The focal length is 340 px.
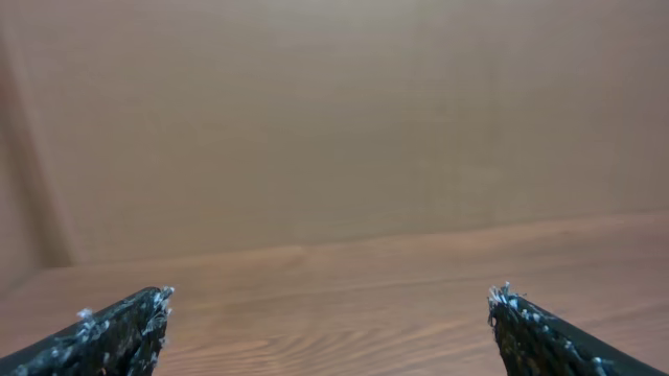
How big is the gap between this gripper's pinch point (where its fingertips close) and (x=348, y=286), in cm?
42.7

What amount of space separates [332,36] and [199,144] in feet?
0.974

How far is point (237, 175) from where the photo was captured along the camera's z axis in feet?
2.026

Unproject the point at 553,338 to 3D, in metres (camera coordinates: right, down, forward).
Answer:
(0.046, 0.032, 0.072)

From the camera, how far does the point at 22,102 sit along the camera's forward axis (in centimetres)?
57.5

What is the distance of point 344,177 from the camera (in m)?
0.624

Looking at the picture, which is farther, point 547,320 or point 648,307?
point 648,307

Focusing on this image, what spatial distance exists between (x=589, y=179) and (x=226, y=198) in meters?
0.684

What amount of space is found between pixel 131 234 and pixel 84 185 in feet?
0.394

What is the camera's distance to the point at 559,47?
1.874 ft

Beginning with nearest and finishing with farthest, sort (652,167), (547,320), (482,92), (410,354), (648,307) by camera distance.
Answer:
1. (547,320)
2. (410,354)
3. (648,307)
4. (482,92)
5. (652,167)

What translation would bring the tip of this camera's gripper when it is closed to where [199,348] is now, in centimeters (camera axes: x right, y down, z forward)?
(-16.5, 16.0, 31.4)

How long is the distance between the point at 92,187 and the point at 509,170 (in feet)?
2.527

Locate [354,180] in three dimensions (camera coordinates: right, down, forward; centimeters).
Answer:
(3.5, -1.5, 62.6)

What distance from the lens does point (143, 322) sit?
0.277 ft

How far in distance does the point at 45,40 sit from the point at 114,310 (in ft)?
2.253

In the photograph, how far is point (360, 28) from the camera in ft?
1.820

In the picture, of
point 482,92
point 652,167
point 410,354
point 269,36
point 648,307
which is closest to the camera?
point 410,354

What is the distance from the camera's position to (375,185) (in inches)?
24.81

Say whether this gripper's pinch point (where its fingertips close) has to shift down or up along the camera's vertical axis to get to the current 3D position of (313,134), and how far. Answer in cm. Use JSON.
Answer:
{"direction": "up", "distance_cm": 13.0}

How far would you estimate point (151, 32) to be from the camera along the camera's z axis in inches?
21.54

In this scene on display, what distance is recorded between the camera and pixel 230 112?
586 millimetres

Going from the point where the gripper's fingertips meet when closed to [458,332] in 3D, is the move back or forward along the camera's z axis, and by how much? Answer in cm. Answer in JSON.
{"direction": "forward", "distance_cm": 29.8}

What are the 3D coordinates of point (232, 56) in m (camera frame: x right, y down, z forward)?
(-0.171, -0.218, 0.561)

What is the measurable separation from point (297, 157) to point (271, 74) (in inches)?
5.78

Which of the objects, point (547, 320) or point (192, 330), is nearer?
point (547, 320)

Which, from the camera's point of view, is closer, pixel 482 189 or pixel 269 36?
pixel 269 36
